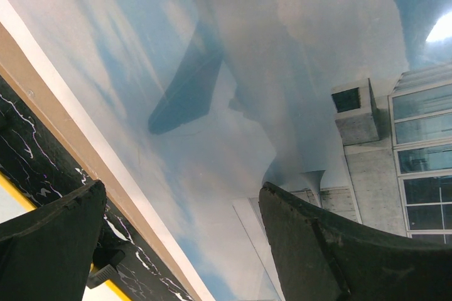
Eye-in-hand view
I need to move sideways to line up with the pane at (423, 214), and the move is 11.3 centimeters to the right.
